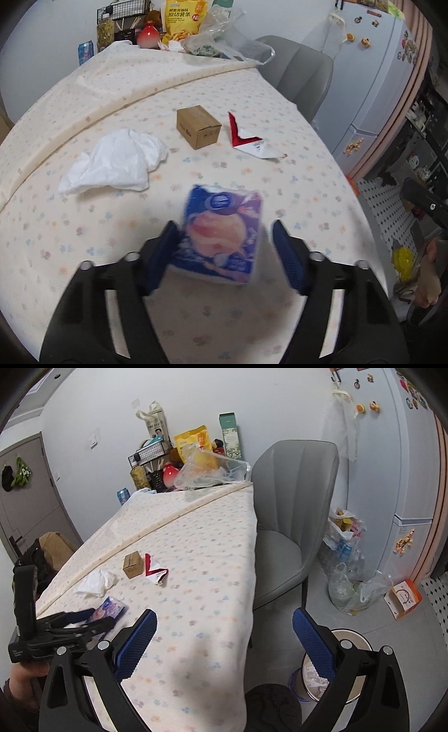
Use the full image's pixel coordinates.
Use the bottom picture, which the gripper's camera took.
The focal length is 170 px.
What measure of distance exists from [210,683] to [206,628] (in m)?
0.07

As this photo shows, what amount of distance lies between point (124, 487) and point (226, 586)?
1.32 metres

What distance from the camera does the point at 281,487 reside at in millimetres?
712

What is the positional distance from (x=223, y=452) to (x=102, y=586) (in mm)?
882

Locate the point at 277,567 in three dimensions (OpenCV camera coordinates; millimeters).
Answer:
(211, 27, 651)

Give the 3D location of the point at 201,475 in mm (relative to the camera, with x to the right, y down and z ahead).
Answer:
(-77, -294, 545)

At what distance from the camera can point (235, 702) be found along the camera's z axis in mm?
129

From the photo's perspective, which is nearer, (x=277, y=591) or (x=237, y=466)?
(x=237, y=466)

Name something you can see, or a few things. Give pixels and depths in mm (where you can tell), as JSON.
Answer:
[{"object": "fridge", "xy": [392, 479]}, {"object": "grey chair", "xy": [288, 525], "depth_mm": 760}, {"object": "round trash bin", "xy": [358, 685]}, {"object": "orange box", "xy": [403, 599]}]

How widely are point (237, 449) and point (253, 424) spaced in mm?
211

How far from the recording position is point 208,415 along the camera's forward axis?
2.477 ft

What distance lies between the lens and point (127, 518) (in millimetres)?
582

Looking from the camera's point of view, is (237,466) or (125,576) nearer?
(125,576)

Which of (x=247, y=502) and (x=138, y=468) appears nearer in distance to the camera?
(x=247, y=502)

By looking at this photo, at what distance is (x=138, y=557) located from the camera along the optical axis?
30.8 centimetres

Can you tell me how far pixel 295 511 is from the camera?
2.250 feet

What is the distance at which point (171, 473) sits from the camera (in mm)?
779

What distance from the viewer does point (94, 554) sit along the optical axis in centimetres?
43.6
